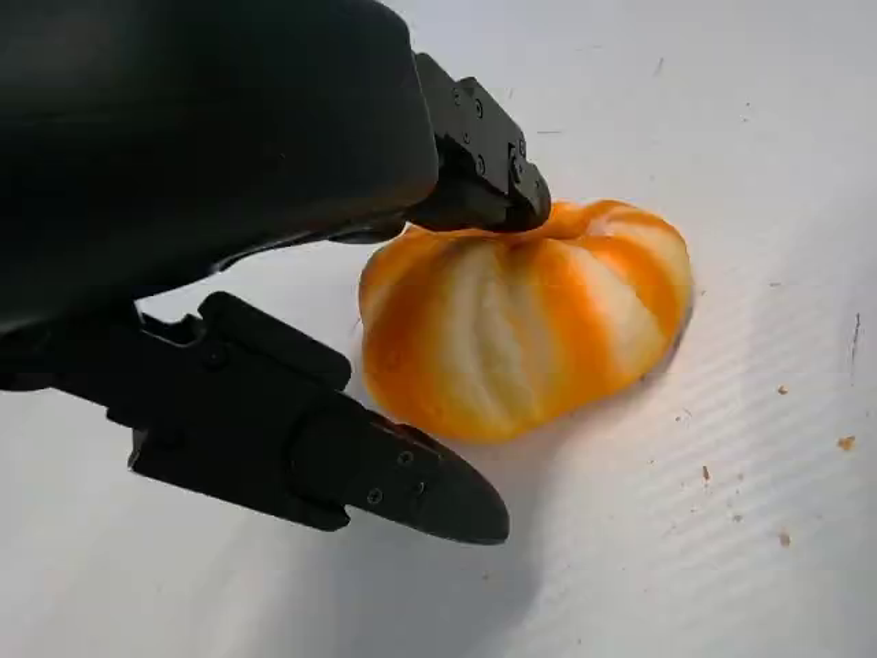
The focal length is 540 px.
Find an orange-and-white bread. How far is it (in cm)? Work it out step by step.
Location: (498, 332)
Edge pixels: (364, 350), (689, 295)
Size in pixels = √((689 - 364)² + (350 - 295)²) = 330 px
True size ≈ 10.0 cm
Distance = focal length · true size / size in pixels = 540 · 10.0 / 330 = 16.4 cm
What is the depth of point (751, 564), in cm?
13.1
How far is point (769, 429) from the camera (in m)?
0.15
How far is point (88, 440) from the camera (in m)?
0.26
